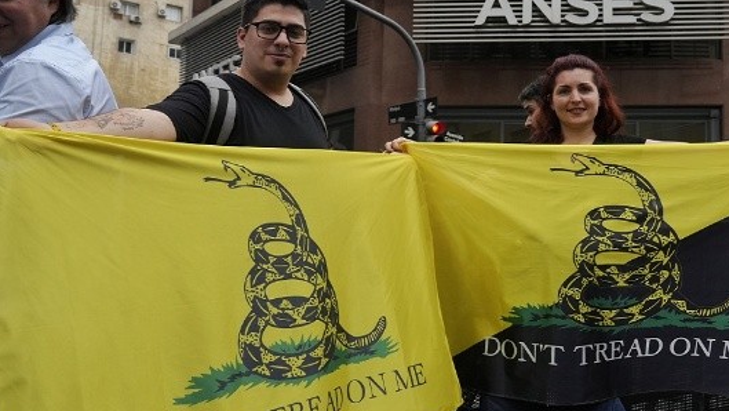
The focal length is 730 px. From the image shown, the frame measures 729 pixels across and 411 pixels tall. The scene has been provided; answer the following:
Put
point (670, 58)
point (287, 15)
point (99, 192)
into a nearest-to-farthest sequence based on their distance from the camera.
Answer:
1. point (99, 192)
2. point (287, 15)
3. point (670, 58)

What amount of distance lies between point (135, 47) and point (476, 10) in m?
30.8

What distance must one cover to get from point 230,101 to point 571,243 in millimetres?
1325

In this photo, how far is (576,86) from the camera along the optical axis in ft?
9.41

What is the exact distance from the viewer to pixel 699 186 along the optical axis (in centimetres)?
283

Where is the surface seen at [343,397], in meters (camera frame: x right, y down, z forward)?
(-0.07, 0.63, 2.40)

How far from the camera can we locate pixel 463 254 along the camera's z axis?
9.20 ft

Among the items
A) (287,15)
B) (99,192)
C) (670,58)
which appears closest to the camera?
(99,192)

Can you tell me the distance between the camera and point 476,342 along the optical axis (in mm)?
2750

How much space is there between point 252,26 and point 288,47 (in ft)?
0.47

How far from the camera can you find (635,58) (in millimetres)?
14058

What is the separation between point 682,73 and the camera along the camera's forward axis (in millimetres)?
13803

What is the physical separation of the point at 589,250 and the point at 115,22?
136 feet

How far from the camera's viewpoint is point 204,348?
209 centimetres

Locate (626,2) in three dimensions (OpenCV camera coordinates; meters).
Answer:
(4.90, -3.80, 13.36)

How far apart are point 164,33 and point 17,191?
41.8 m

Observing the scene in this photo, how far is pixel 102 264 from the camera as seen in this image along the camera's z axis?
1957 mm

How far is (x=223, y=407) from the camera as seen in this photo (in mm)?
2092

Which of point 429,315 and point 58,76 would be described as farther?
point 429,315

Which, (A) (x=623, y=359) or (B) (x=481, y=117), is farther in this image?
(B) (x=481, y=117)

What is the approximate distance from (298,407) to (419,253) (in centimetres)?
75

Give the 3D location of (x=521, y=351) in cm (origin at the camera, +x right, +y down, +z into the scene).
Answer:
(58, 53, 266)

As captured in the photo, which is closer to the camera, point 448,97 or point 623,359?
point 623,359
